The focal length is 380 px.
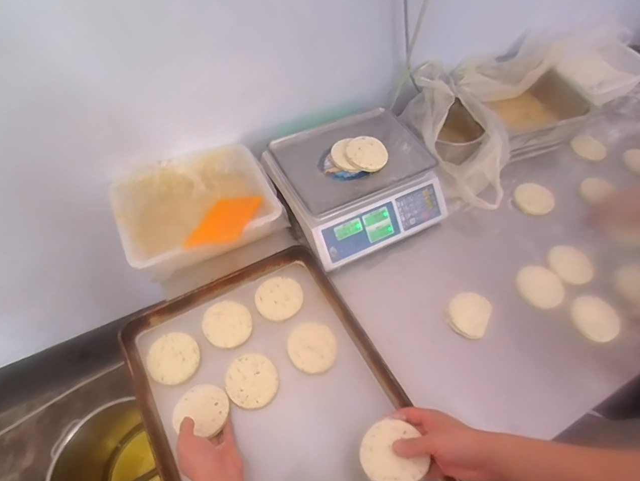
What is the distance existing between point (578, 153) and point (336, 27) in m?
0.730

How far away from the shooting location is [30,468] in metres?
1.277

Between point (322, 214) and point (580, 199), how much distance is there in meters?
0.701

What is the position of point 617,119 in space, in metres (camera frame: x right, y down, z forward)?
(0.862, -0.350, 1.149)

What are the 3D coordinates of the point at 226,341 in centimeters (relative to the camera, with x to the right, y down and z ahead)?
(-17.7, 19.1, 71.3)

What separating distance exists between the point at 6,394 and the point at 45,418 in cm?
16.4

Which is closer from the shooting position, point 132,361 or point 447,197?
point 132,361

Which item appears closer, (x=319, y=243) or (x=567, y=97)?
(x=319, y=243)

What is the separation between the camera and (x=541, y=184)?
101.3cm

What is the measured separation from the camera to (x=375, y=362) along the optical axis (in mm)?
708

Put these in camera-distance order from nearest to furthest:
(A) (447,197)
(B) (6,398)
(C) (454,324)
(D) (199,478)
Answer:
(D) (199,478) → (C) (454,324) → (A) (447,197) → (B) (6,398)

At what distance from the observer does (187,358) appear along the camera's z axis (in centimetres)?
69.7

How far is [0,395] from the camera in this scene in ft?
4.342

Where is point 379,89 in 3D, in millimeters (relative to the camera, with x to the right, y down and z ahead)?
(146, -375, 963)

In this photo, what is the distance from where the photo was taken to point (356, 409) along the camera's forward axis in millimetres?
715

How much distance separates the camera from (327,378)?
71.6 cm

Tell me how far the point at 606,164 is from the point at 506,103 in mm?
311

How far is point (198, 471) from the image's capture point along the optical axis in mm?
511

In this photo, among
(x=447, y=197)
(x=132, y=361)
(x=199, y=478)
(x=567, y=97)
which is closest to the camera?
(x=199, y=478)

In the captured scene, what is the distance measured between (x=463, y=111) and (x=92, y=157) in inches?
37.60

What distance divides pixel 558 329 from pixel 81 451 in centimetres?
129.3

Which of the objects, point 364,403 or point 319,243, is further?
point 319,243

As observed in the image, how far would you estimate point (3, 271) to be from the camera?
1142mm
